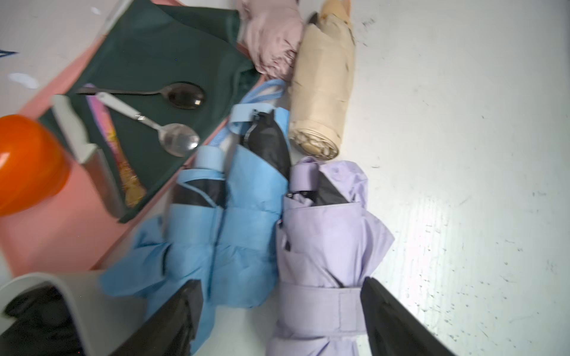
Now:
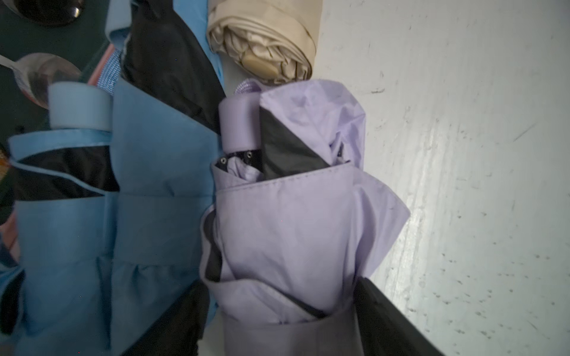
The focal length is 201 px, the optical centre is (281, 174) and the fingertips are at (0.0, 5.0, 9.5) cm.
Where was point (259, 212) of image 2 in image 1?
[312, 222]
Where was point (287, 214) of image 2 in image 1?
[327, 224]
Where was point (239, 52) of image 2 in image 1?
[302, 141]
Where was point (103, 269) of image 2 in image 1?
[209, 251]
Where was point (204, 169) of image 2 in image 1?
[278, 198]
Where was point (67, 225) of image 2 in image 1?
[196, 221]
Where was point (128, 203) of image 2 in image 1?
[238, 212]
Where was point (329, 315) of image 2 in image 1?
[346, 287]
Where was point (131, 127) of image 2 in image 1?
[248, 173]
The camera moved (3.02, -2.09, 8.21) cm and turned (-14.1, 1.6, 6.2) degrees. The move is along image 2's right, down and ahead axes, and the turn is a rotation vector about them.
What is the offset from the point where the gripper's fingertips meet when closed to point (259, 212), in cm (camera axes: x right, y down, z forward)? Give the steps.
Match in image 1: (312, 222)
Lens distortion: small
With the camera's turn undone = (312, 222) rotated by (14.1, -1.6, -6.2) degrees = (308, 168)
Parallax in x = 308 - 259 = 49 px
Pixels from centre = 308 - 281 = 27 px
Depth = (focal length · move right - pixels from centre · move ahead) / parallax = (201 · 3.02 - 27 · 8.21) / 49 = (607.02 - 221.67) / 49 = 385.35 / 49 = 7.9 cm
Right of the camera = (x - centre x) · depth / focal length = (259 - 281) · 7.9 / 201 = -0.9 cm
Down from the camera = (y - centre y) · depth / focal length = (212 - 174) · 7.9 / 201 = 1.5 cm
From the fingertips = (right, down, depth) - fingertips = (-0.9, 1.5, 7.9) - (0.0, 5.0, 9.5) = (-0.9, -3.5, -1.6) cm
Between the fingers? no
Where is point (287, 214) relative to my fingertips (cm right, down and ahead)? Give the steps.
Match in image 1: (327, 224)
Lens distortion: small
With the camera's turn undone = (327, 224) rotated by (14.1, -1.6, -6.2) degrees = (322, 169)
Parallax in y = 169 - 214 = -45 px
Pixels from centre = 169 - 174 = -5 px
Depth = (focal length · move down - pixels from centre · move ahead) / parallax = (201 · (-2.09) - (-5) · 8.21) / (-45) = (-420.09 - (-41.05)) / (-45) = -379.04 / (-45) = 8.4 cm
Right of the camera = (x - centre x) · depth / focal length = (287 - 281) · 8.4 / 201 = 0.3 cm
Down from the camera = (y - centre y) · depth / focal length = (214 - 174) · 8.4 / 201 = 1.7 cm
From the fingertips = (right, down, depth) - fingertips = (0.3, 1.7, 8.4) - (0.0, 5.0, 9.5) = (0.3, -3.3, -1.1) cm
Between the fingers? no
